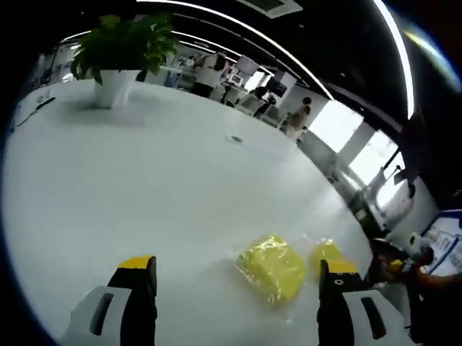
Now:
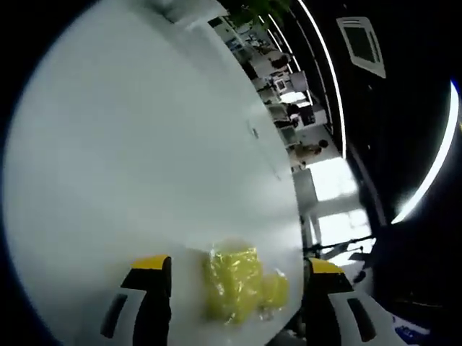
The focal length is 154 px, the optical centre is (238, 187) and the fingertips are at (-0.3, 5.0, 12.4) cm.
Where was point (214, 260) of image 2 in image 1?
[236, 259]
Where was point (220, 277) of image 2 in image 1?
[252, 271]
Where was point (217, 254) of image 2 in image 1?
[239, 253]
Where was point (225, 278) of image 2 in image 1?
[255, 270]
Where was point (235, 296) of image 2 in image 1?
[274, 281]
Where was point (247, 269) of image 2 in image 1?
[274, 253]
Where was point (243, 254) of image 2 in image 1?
[265, 243]
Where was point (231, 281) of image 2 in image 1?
[262, 270]
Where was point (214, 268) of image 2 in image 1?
[238, 266]
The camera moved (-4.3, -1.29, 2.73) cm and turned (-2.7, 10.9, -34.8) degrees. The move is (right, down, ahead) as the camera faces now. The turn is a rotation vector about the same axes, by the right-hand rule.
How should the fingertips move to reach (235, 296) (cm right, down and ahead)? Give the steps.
Match in image 1: (274, 281)
Lens distortion: too large to triangulate
Estimated depth ≈ 12.9 cm
Right of the camera ≈ -0.3 cm
Down from the camera ≈ 11.2 cm
Offset = (right, down, depth) − fingertips = (-0.3, 11.2, 12.9) − (-0.3, 5.0, 12.4) = (0.0, 6.2, 0.5) cm
Between the fingers? no
